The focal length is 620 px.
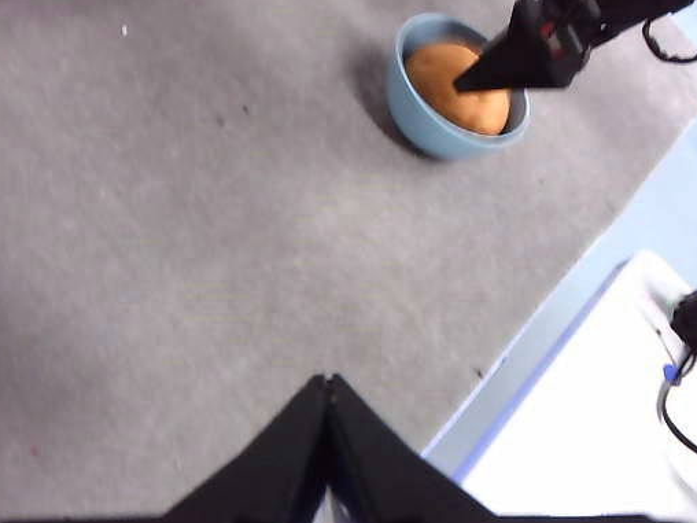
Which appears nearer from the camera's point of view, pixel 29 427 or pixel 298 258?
pixel 29 427

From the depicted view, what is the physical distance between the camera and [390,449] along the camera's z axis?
9.6 centimetres

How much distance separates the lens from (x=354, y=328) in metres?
0.409

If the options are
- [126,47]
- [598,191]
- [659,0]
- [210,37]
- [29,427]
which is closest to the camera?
[29,427]

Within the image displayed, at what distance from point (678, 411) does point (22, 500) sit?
0.473 meters

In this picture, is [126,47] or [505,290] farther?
[505,290]

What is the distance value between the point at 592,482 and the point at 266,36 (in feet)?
1.340

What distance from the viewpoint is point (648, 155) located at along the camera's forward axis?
648 mm

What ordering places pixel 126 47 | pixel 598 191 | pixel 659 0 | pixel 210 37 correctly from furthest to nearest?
pixel 598 191, pixel 210 37, pixel 126 47, pixel 659 0

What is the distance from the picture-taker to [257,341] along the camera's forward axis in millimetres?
375

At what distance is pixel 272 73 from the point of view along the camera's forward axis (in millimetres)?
476

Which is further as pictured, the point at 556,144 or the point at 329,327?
the point at 556,144

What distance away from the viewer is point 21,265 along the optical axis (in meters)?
0.333

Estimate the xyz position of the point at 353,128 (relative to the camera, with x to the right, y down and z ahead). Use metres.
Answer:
(0.004, -0.104, 0.488)

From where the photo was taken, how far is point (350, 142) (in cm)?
48.1

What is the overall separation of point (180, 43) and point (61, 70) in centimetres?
8.9

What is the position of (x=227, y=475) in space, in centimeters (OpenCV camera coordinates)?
(-1.7, 3.1, 8.8)

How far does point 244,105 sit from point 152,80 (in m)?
0.065

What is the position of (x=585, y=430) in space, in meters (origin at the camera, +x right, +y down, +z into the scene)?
(0.172, 0.123, 0.460)

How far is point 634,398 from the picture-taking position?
496 mm

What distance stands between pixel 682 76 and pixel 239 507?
0.827 metres

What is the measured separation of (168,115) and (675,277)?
469mm

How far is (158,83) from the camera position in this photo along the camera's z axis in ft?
1.393
